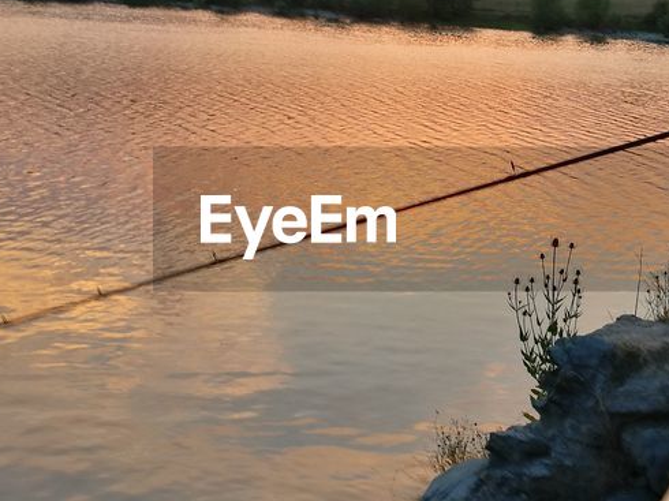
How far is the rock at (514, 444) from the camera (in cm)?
606.2
